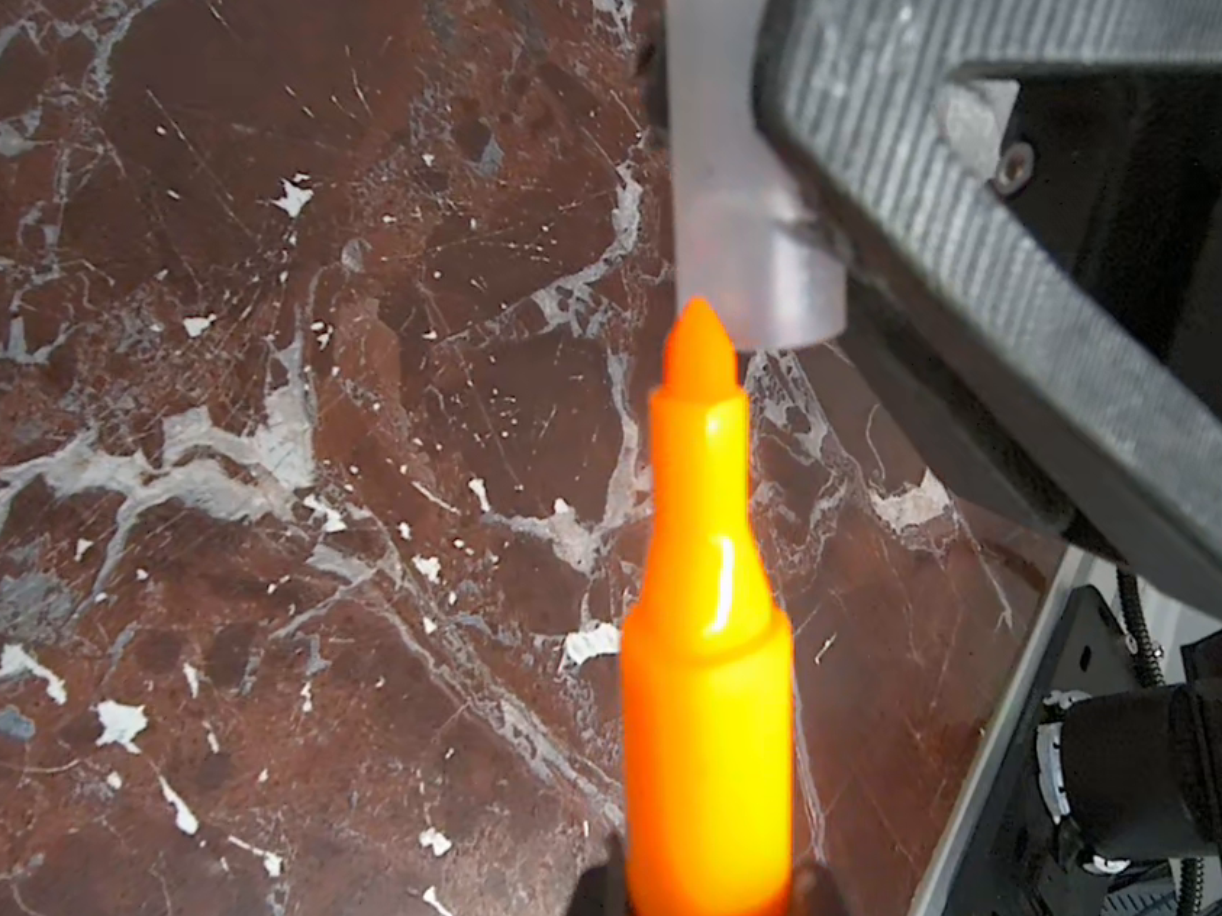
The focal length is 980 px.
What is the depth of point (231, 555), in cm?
24.7
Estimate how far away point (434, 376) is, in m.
0.30
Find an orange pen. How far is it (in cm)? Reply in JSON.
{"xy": [703, 636], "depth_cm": 7.3}
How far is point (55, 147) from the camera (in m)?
0.25
